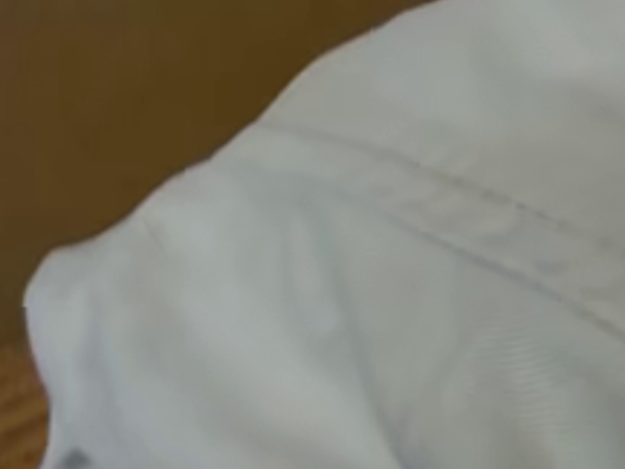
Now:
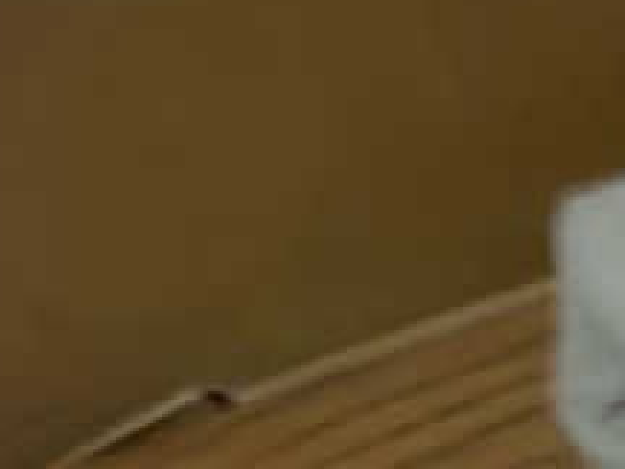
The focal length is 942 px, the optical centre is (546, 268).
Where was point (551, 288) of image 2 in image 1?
hidden
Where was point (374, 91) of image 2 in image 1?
[28, 19]
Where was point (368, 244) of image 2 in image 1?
[37, 197]
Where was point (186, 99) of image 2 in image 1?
out of view
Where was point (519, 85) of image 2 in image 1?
[176, 23]
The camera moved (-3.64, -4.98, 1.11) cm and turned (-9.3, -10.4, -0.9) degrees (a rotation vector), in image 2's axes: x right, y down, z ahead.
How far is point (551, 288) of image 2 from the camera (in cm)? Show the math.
Same point in image 1: hidden, so can't triangulate
Depth ≈ 22.4 cm
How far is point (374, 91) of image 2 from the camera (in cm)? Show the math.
Same point in image 1: (28, 19)
Lens distortion: small
Corrected for the turn = (28, 19) rotated by (9.3, 10.4, 0.9) degrees = (216, -133)
Shift in y = -133 − 91 = -224 px
Pixels from centre = -133 − 268 = -401 px
Depth = (focal length × move down − pixels from centre × move ahead) ÷ shift = (942 × (-4.98) − (-401) × 1.11) ÷ (-224) = (-4691.16 − (-445.11)) ÷ (-224) = -4246.05 ÷ (-224) = 19.0 cm
